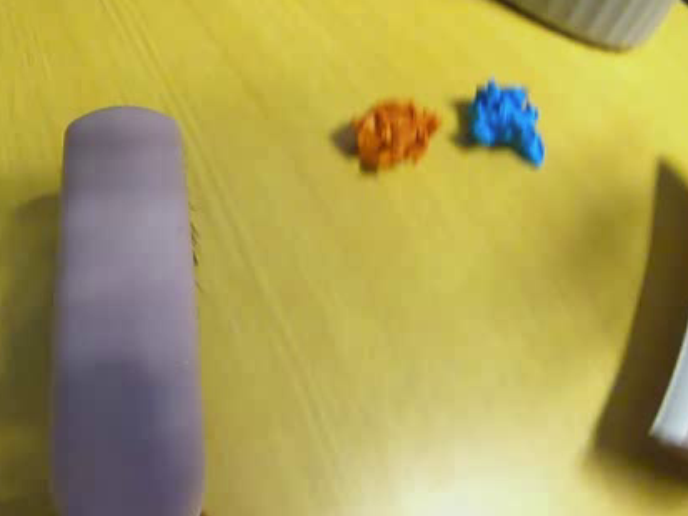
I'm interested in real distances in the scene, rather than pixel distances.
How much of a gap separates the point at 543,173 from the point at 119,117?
22.8 centimetres

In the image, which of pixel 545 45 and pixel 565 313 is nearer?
pixel 565 313

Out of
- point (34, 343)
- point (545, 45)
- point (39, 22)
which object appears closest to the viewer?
point (34, 343)

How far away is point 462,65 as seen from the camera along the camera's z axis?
303mm

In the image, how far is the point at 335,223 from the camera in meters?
0.226

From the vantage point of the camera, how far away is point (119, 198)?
12.0cm

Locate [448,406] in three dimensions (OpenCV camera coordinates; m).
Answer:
(0.046, 0.065, 0.206)

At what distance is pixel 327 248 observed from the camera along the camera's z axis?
219 mm

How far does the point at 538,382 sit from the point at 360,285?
98 millimetres

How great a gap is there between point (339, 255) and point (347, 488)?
4.05 inches

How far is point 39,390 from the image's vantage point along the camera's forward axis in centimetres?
16.0

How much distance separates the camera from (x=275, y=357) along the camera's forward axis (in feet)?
0.635

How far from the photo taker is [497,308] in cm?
23.2

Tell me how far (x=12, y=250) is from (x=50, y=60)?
12.7 cm

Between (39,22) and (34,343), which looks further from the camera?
(39,22)

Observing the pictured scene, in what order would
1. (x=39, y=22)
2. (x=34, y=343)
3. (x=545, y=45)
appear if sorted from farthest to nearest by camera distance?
(x=545, y=45), (x=39, y=22), (x=34, y=343)

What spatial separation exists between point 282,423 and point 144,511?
0.315 feet

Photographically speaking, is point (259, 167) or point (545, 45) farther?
point (545, 45)

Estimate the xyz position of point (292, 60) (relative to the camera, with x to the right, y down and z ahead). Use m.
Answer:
(-0.020, -0.117, 0.266)

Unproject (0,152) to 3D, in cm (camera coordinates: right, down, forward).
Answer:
(-14.8, -5.7, 19.6)

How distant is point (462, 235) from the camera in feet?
0.797

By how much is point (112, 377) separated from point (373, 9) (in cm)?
30.4

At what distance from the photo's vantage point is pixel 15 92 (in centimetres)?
21.3
